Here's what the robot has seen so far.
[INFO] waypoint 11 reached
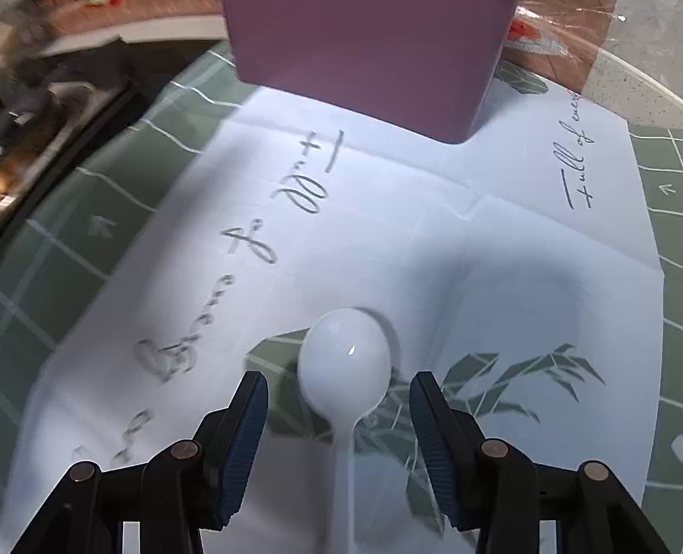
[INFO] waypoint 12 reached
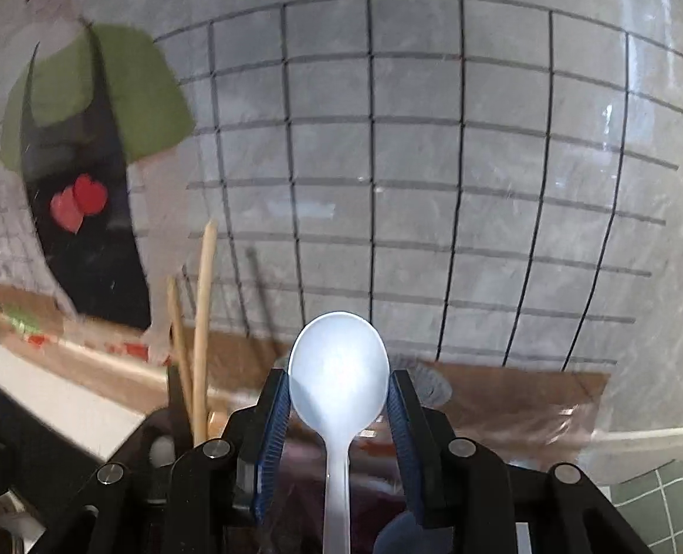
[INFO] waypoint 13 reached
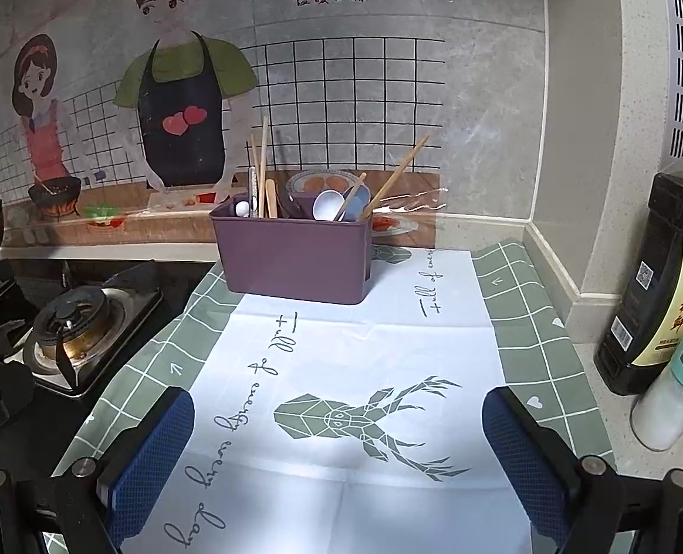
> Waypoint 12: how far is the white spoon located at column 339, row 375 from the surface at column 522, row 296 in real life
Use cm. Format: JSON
{"answer_cm": 11.2}
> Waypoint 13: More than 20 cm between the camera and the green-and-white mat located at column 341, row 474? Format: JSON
{"answer": true}
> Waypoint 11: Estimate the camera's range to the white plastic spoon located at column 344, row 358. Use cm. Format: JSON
{"answer_cm": 13.5}
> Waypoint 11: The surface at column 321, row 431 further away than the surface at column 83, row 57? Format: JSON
{"answer": false}
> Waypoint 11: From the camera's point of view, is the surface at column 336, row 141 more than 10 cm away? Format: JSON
{"answer": true}
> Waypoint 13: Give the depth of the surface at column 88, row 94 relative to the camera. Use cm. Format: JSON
{"answer_cm": 47.5}
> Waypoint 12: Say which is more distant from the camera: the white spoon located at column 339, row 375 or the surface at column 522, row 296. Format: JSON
{"answer": "surface at column 522, row 296"}
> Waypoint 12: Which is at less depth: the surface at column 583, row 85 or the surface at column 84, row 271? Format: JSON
{"answer": "surface at column 583, row 85"}
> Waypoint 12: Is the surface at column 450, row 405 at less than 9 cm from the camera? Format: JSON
{"answer": false}
